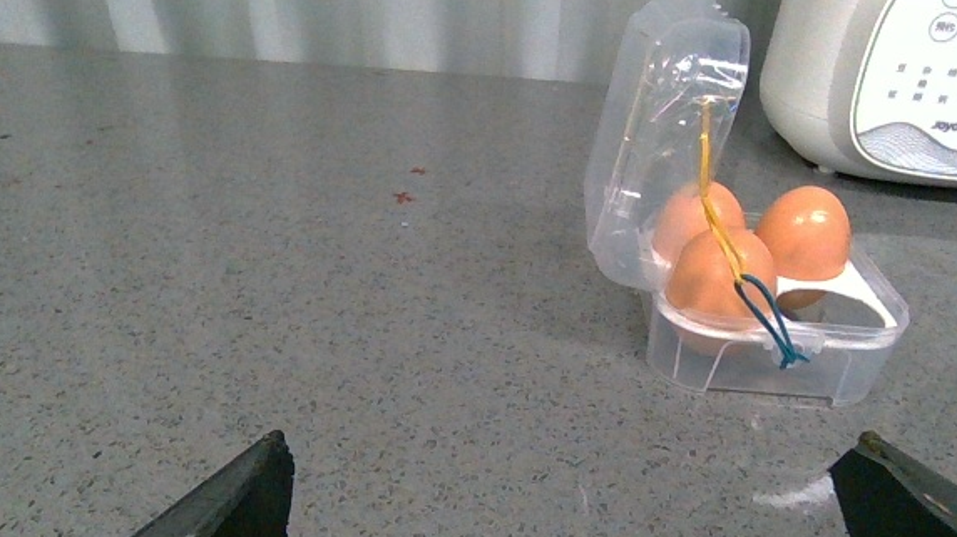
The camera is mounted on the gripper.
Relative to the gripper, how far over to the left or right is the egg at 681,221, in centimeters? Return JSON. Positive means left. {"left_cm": -6.5}
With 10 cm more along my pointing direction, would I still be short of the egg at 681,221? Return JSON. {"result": true}
